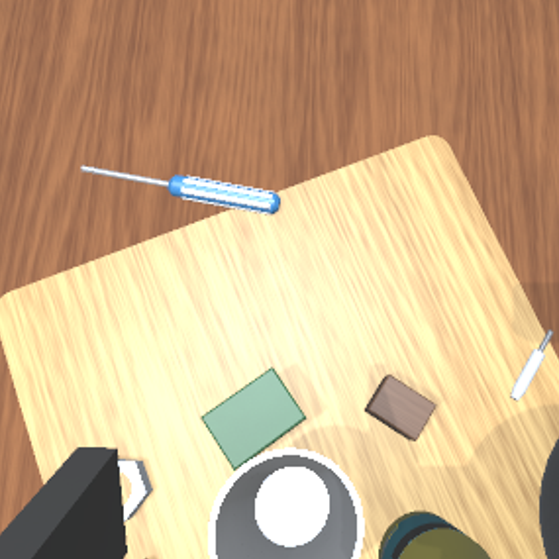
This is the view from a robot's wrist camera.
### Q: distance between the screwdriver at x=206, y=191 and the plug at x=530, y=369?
about 0.249 m

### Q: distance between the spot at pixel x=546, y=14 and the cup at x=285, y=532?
about 0.432 m

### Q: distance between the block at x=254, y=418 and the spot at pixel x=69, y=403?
about 0.130 m

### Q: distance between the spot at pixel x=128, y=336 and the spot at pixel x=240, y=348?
about 0.072 m

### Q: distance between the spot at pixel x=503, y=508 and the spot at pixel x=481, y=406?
about 0.063 m

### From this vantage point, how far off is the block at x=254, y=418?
about 0.364 m

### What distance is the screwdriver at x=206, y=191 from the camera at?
about 0.436 m

